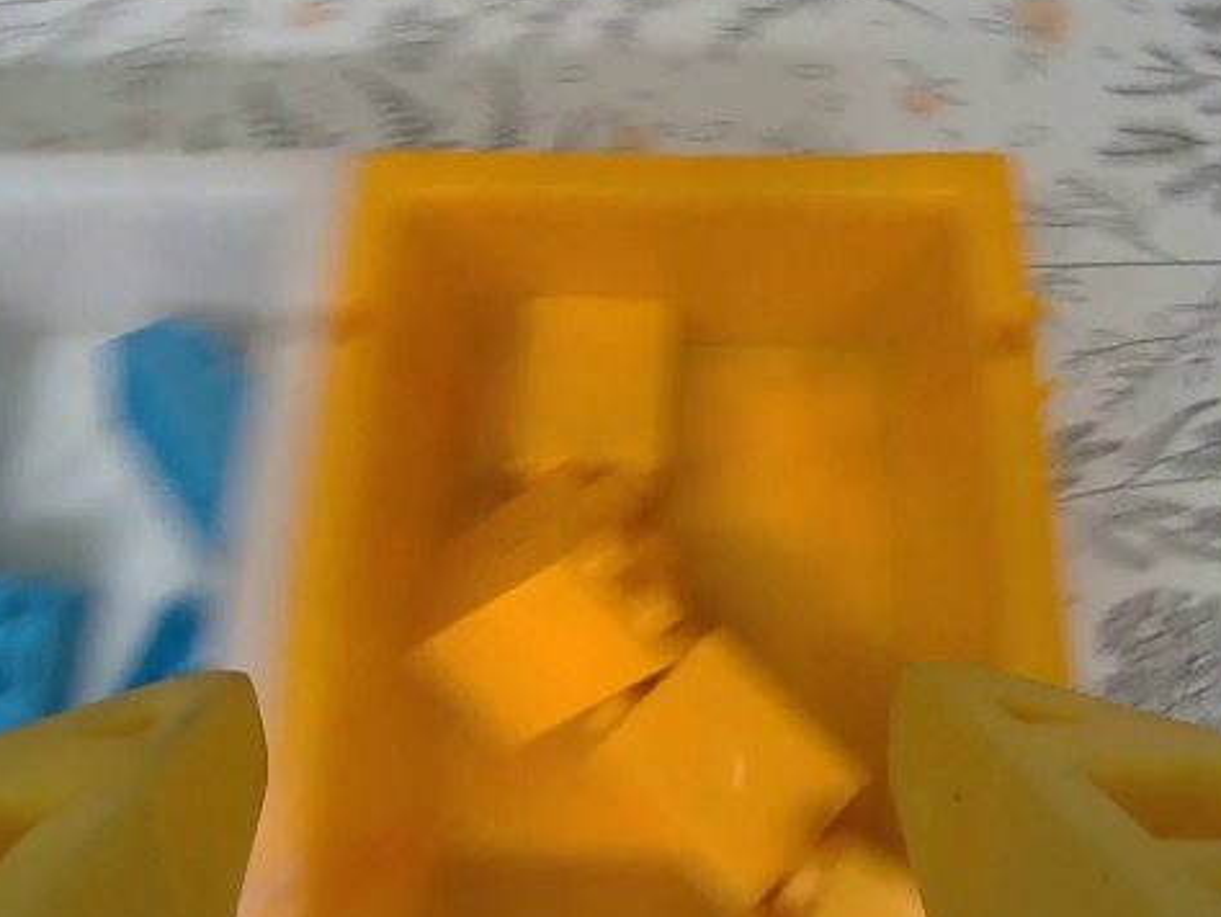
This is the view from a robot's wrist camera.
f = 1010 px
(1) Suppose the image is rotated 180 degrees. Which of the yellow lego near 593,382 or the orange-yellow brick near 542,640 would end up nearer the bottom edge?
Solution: The yellow lego
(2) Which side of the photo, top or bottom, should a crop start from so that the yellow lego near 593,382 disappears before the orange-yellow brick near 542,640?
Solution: Top
